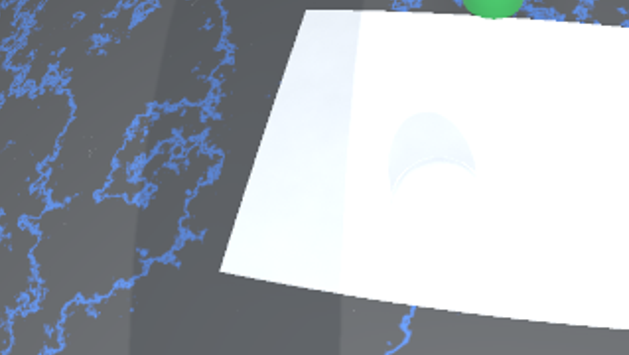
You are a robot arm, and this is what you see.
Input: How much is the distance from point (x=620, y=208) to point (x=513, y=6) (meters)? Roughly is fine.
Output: Around 0.17 meters, point to point.
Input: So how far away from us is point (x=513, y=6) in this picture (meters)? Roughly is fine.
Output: 0.41 meters.
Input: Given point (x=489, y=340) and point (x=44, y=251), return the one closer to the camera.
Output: It's point (x=489, y=340).
